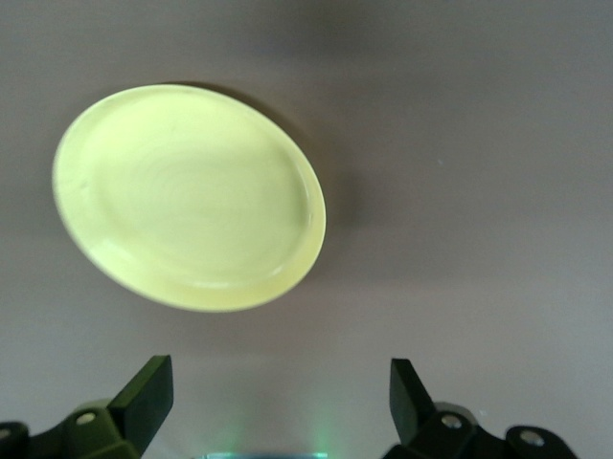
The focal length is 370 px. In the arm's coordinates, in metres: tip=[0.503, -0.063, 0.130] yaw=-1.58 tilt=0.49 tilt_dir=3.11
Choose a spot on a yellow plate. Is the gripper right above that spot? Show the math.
Yellow plate: pixel (186, 195)
Spot straight below the gripper: (294, 212)
Gap right in the image ≈ -0.079 m
Gap up in the image ≈ 0.011 m
Image right, in the arm's axes = (cos(yaw), sin(yaw)) = (cos(-1.58), sin(-1.58)) = (-0.009, -1.000)
Image up, in the arm's axes = (-sin(yaw), cos(yaw)) = (1.000, -0.009)
Move = gap right · image right + gap up · image up = -0.079 · (-0.009, -1.000) + 0.011 · (1.000, -0.009) = (0.012, 0.079) m
New position = tip + move = (0.503, -0.063) + (0.012, 0.079) = (0.515, 0.016) m
Distance to move = √(0.012² + 0.079²) = 0.080 m
Lined up (within 0.02 m)? 0.080 ≥ 0.02, so no
